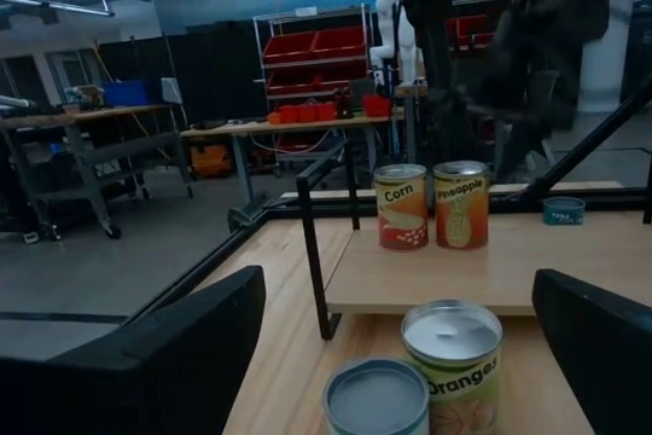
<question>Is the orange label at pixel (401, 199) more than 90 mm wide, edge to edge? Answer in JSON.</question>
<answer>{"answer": false}</answer>
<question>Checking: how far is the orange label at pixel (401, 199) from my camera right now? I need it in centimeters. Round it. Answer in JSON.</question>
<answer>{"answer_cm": 48}</answer>
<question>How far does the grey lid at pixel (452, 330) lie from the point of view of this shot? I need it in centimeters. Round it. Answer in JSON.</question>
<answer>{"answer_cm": 27}</answer>
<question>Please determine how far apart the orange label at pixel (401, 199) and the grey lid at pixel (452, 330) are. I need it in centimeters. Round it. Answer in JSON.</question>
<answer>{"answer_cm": 23}</answer>
